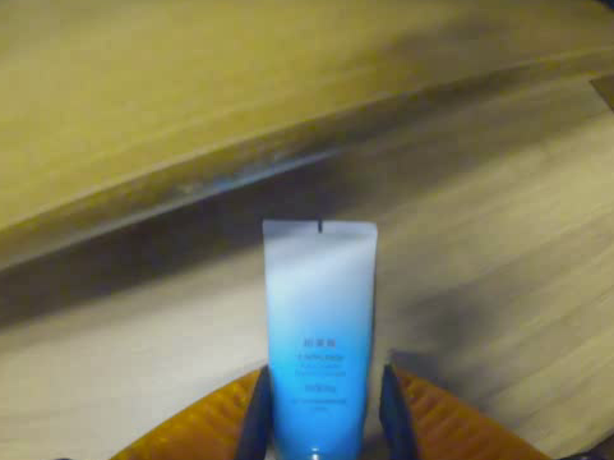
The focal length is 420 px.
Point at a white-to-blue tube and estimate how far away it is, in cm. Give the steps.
Location: (319, 354)
Opposite edges: (268, 359), (372, 359)
Apparent span = 372 - 268 = 104 px
Actual span ≈ 3.7 cm
Depth = focal length × actual span / apparent span = 420 × 3.7 / 104 = 14.9 cm
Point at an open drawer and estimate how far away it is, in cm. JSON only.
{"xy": [520, 254], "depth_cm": 17.9}
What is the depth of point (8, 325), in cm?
15.9
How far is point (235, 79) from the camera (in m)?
0.07
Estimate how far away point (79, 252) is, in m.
0.17
